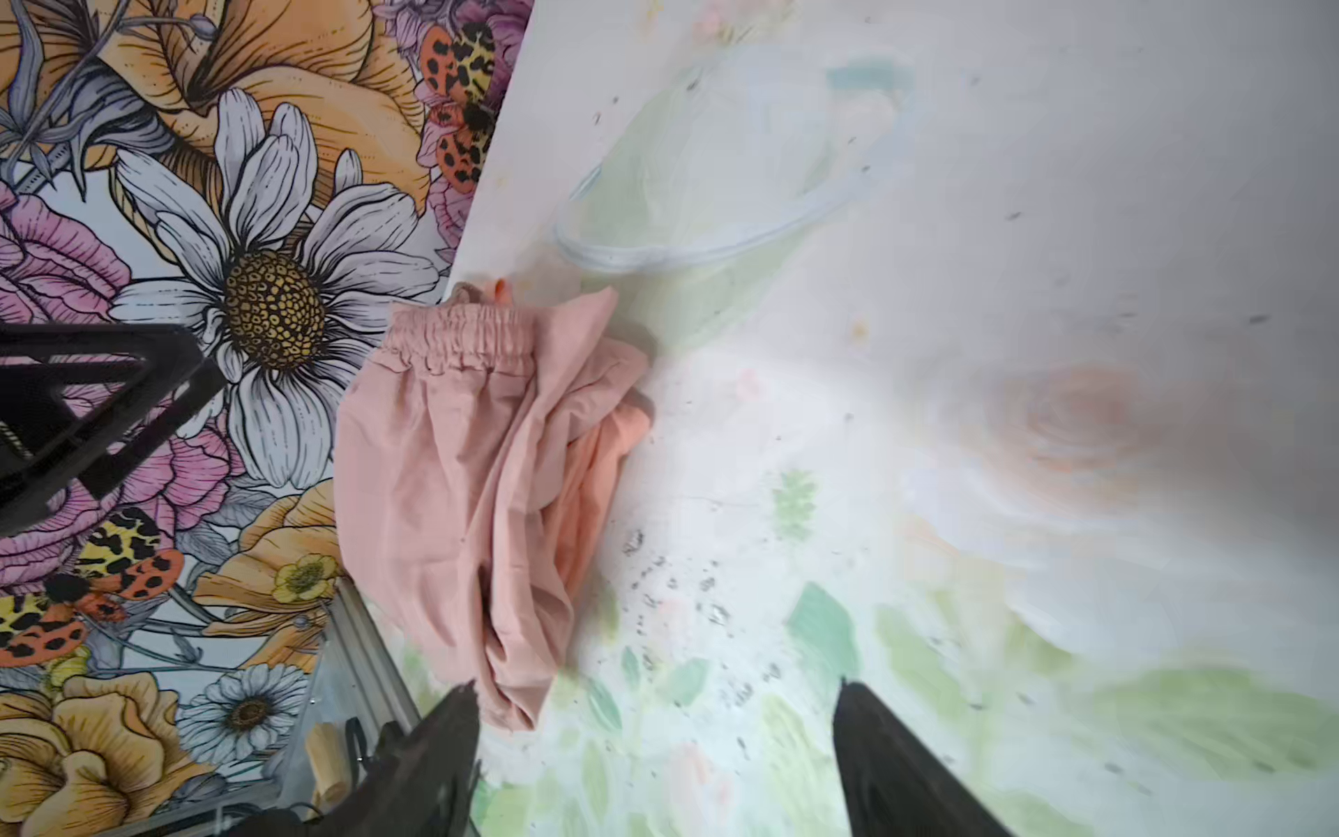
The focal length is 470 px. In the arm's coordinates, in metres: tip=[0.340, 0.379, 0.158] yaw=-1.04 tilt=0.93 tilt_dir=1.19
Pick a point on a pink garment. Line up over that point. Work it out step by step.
Pink garment: at (481, 388)
Spot straight below the gripper: (866, 623)
Gap right in the picture: about -0.185 m
Gap up in the picture: about 0.120 m
Picture right, in the arm's axes = (cos(yaw), sin(yaw)) = (cos(-1.04), sin(-1.04)) = (0.506, -0.862)
Picture up, in the arm's axes = (-sin(yaw), cos(yaw)) = (0.862, 0.506)
Move = gap right * picture right + gap up * picture up = -0.185 * (0.506, -0.862) + 0.120 * (0.862, 0.506) = (0.010, 0.220) m
Goal = tip + move = (0.340, 0.379) + (0.010, 0.220) = (0.350, 0.599) m
Distance to move = sqrt(0.010^2 + 0.220^2) = 0.220 m
Lined up already (within 0.02 m)? 0.220 >= 0.02, so no
